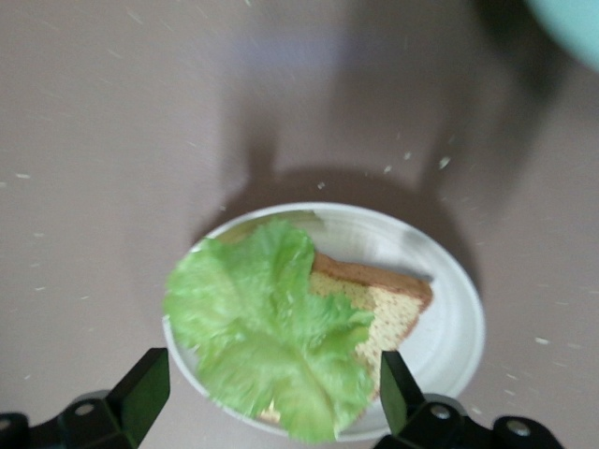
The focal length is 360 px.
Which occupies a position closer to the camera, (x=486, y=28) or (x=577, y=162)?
(x=486, y=28)

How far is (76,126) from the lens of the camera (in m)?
0.207

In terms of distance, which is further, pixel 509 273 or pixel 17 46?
pixel 509 273

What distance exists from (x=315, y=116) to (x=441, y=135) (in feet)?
0.217

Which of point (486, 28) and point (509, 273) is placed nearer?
point (486, 28)

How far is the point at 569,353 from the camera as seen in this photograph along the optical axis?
0.815 feet

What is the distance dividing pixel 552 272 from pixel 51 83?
310mm

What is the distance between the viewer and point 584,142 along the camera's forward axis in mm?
181

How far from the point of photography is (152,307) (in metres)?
0.270

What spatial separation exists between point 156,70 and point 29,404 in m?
0.360

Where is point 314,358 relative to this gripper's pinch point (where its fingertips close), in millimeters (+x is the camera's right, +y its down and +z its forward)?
(18, 9, 24)

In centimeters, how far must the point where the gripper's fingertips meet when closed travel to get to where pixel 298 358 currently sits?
2.7

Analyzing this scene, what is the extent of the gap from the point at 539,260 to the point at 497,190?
0.057 metres

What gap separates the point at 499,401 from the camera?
0.918ft

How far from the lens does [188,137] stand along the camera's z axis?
0.666ft

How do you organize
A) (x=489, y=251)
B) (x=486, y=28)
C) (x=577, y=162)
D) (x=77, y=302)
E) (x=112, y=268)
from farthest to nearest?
1. (x=77, y=302)
2. (x=112, y=268)
3. (x=489, y=251)
4. (x=577, y=162)
5. (x=486, y=28)

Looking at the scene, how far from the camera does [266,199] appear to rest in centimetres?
21.7

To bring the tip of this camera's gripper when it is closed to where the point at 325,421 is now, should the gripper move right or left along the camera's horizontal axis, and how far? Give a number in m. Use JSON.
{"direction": "right", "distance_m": 0.023}

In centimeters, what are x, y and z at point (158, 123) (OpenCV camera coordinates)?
(-8.0, -5.7, 20.1)

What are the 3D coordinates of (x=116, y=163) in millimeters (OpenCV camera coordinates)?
(-111, -38, 215)

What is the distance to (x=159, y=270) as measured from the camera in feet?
0.829

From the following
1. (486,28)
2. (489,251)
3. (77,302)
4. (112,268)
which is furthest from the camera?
(77,302)

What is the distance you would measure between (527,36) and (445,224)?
0.100m

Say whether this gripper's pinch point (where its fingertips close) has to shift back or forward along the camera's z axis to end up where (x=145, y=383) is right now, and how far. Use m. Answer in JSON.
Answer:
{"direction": "back", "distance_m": 0.036}

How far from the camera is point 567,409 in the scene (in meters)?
0.275

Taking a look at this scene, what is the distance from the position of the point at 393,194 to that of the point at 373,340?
94 mm

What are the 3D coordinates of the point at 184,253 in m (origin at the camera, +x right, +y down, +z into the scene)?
(-0.078, 0.018, 0.243)
